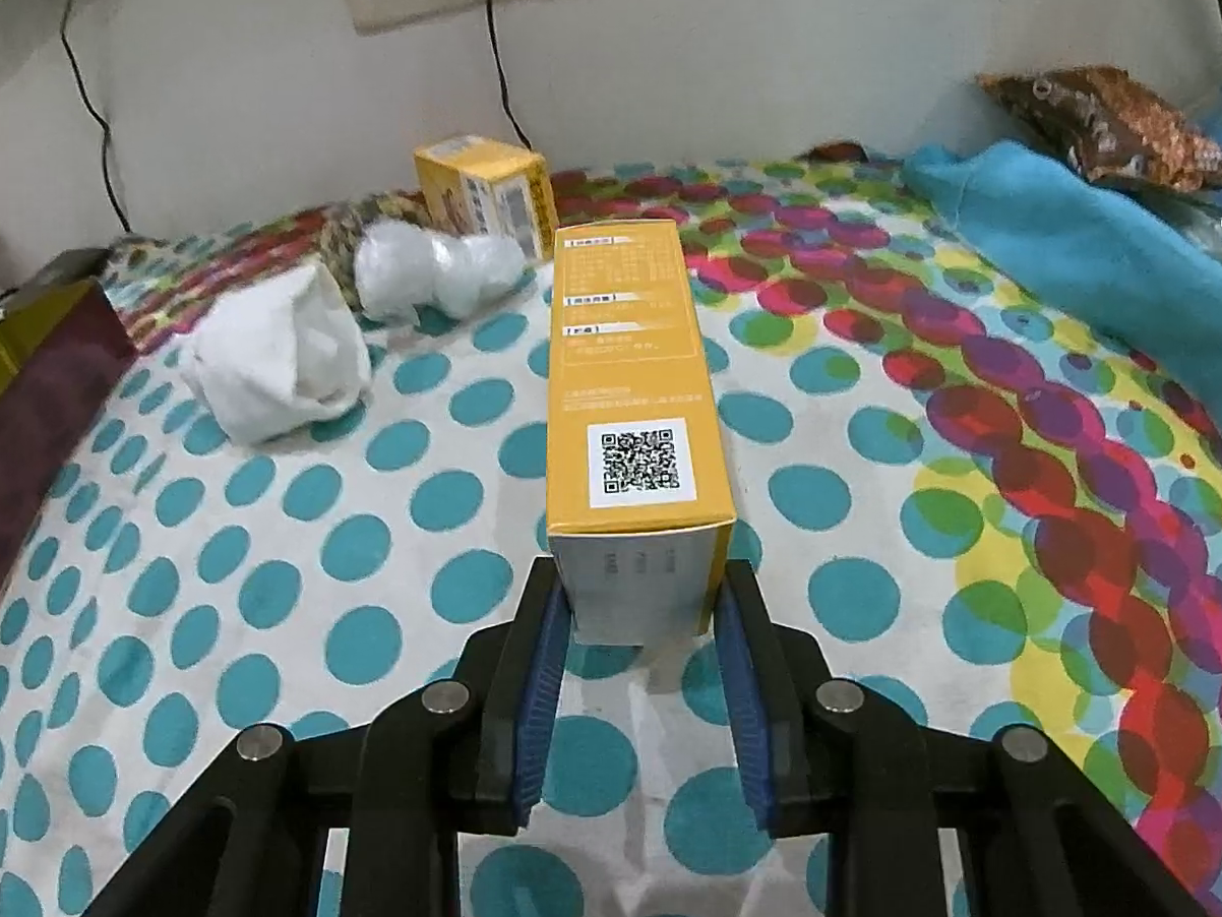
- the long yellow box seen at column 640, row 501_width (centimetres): 2.9
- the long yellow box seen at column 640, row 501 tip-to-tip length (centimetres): 9.1
